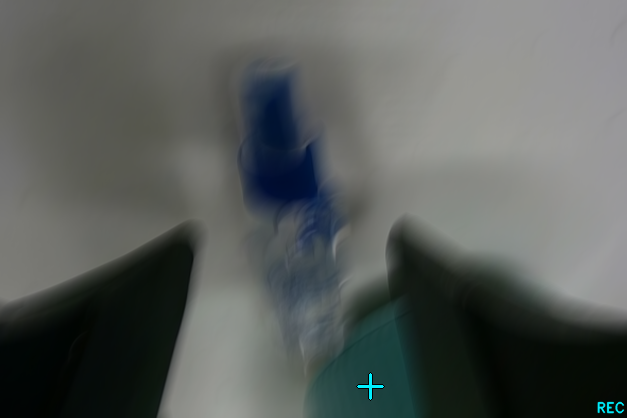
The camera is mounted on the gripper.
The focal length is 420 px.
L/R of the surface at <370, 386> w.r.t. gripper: right
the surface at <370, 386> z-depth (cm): 17.3
